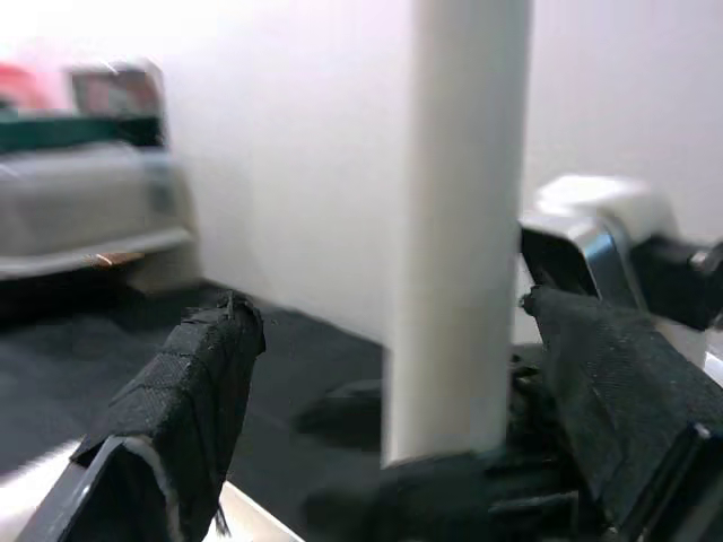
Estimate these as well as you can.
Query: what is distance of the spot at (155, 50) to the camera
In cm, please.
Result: 84.4 cm
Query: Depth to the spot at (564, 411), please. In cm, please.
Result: 8.7 cm
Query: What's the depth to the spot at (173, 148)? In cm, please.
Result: 88.0 cm
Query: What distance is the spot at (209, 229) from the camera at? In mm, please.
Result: 872 mm
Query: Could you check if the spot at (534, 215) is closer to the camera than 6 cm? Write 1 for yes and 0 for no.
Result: 0
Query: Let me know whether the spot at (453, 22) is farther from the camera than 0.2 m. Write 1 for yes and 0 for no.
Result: 0
